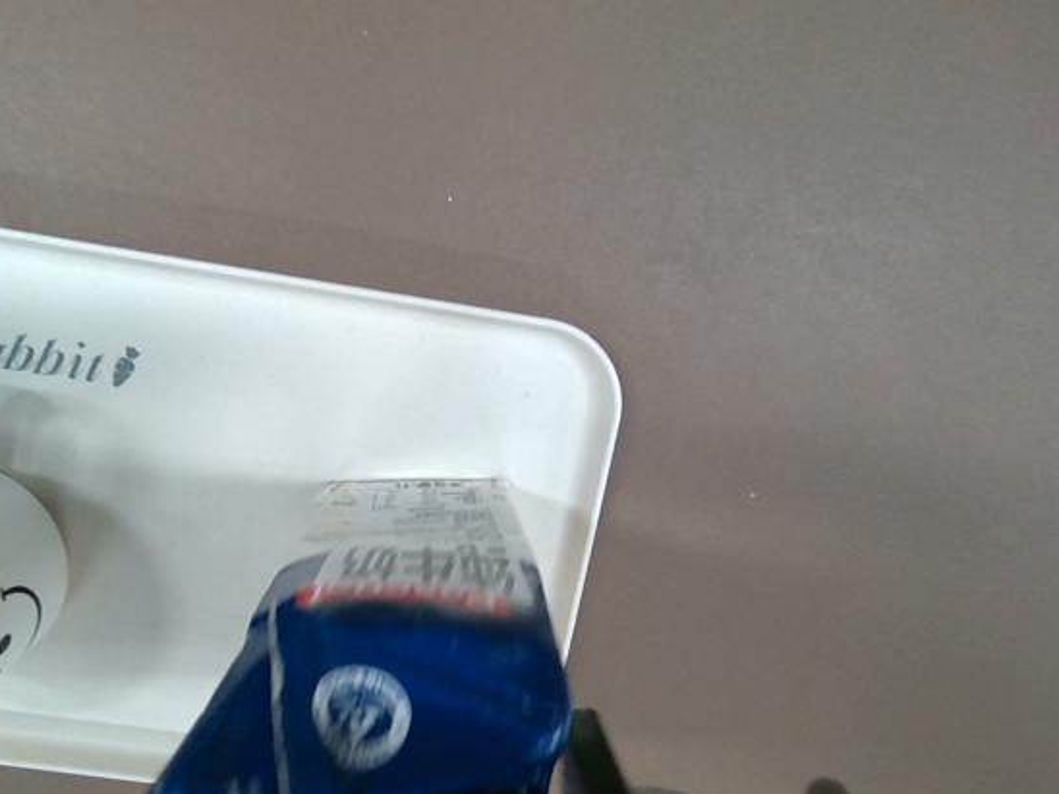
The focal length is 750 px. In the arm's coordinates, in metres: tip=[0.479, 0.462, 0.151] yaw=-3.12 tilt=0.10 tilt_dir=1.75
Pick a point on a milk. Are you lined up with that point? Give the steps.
Milk: pixel (387, 715)
Where the gripper would land: (413, 531)
Gap right in the picture ~ 0.000 m
Gap up in the picture ~ 0.025 m, ignoring height (the point only appears below the landing spot because of the viewpoint)
Picture right, in the arm's axes = (cos(yaw), sin(yaw)) = (cos(-3.12), sin(-3.12)) = (-1.000, -0.022)
Picture up, in the arm's axes = (-sin(yaw), cos(yaw)) = (0.022, -1.000)
Move = gap right * picture right + gap up * picture up = 0.000 * (-1.000, -0.022) + 0.025 * (0.022, -1.000) = (0.001, -0.025) m
Goal = tip + move = (0.479, 0.462) + (0.001, -0.025) = (0.480, 0.437) m
Length of the move = sqrt(0.001**2 + (-0.025)**2) = 0.025 m
Lined up (within 0.02 m)? 0.025 >= 0.02, so no
